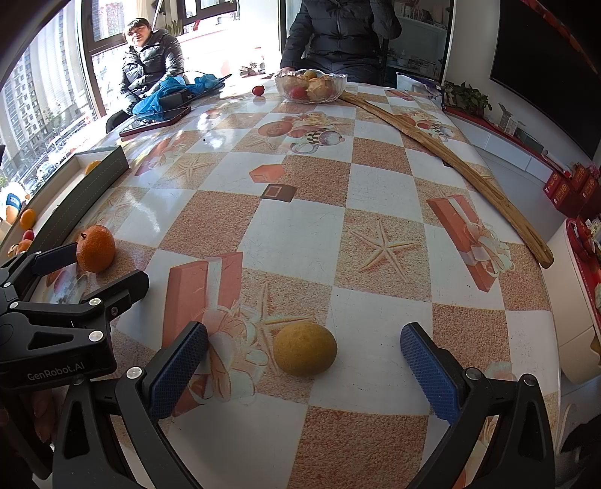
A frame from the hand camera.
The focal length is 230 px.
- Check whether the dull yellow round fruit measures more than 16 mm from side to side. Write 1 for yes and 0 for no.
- 1
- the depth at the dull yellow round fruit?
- approx. 89 mm
